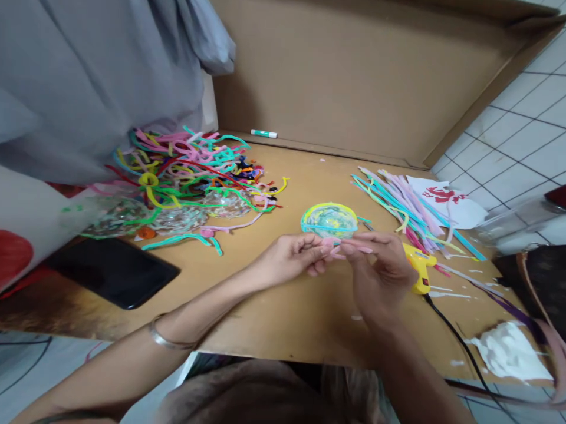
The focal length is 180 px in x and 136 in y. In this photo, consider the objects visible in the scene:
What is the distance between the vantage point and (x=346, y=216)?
12.28 inches

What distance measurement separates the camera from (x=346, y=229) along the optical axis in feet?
1.008

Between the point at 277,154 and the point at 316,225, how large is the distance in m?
0.465

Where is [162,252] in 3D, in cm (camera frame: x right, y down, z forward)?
(-20.8, 9.4, 33.8)

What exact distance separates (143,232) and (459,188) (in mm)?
865

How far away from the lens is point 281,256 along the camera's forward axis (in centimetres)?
21.6

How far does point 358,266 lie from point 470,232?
18.29 inches

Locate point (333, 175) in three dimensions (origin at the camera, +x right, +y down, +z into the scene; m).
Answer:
(0.167, -0.153, 0.582)

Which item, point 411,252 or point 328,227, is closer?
point 328,227

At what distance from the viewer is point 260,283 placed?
20.7 centimetres

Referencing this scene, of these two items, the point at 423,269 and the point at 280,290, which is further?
the point at 423,269

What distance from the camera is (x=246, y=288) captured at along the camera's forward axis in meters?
0.209

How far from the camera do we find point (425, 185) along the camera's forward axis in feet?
1.921

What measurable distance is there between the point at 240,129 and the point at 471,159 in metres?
0.794

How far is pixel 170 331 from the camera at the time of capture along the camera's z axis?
0.199 m

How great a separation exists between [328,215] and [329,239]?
0.080m

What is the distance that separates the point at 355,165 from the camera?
622 millimetres

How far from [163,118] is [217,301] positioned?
1.577 feet

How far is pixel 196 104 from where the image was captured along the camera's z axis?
0.462m

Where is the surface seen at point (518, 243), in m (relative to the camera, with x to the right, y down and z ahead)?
(0.536, 0.096, 0.377)
